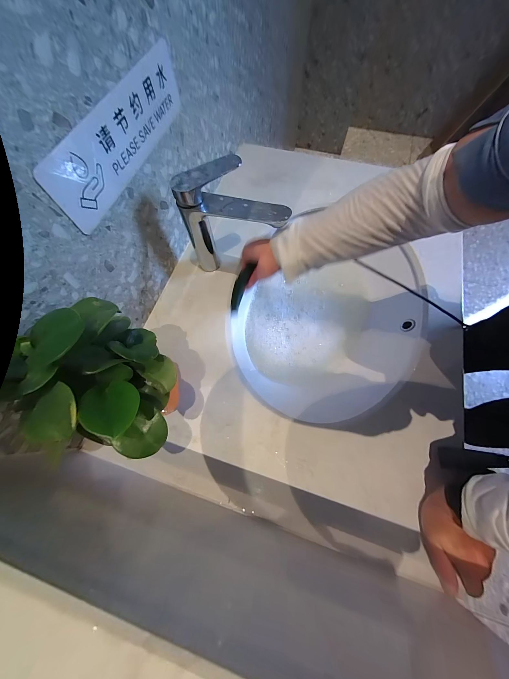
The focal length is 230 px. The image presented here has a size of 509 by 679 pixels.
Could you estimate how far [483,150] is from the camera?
199mm

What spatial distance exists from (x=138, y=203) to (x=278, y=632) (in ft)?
1.66

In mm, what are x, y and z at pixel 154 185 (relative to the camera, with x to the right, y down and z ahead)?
(-166, -255, 385)

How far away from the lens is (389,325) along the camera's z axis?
0.51 metres

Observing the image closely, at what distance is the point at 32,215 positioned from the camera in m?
0.24

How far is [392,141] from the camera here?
4.562 ft

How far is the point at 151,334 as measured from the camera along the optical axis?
29.5 centimetres

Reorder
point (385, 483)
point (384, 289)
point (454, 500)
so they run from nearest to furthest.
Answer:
point (454, 500) → point (385, 483) → point (384, 289)

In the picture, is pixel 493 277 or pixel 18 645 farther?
pixel 493 277

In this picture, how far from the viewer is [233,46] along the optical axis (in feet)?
1.63

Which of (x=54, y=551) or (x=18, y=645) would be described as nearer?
(x=18, y=645)

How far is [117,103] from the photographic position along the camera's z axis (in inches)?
11.20

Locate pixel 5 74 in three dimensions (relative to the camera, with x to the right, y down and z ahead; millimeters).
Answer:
(-206, -218, 192)

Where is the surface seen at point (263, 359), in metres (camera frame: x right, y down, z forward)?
(0.020, 0.046, 0.525)

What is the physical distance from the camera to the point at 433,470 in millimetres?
348

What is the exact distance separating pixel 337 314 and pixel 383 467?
1.083 ft

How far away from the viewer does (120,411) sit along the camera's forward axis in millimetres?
193

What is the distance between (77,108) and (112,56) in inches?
3.36

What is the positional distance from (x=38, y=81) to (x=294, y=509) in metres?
0.57

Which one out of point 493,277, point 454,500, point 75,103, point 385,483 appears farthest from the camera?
point 493,277

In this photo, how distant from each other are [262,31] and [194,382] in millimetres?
915

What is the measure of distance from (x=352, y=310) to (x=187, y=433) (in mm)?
451

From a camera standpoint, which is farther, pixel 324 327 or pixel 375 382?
pixel 324 327
